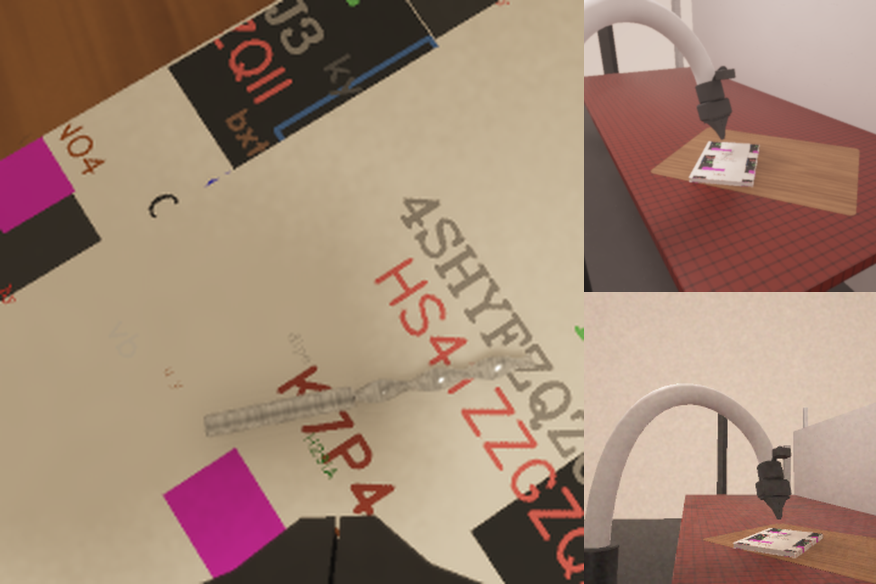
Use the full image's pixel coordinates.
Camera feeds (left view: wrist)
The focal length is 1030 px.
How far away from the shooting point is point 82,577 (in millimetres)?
190

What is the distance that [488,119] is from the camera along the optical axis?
0.20m

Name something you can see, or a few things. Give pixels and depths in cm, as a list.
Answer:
- book (417,213): 20.0 cm

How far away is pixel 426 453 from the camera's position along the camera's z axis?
192mm

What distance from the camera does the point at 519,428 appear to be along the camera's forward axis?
0.631ft

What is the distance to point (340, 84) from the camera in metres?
0.20

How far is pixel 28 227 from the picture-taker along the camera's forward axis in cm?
20.2

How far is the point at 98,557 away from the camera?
7.51 inches

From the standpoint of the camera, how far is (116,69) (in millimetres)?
218
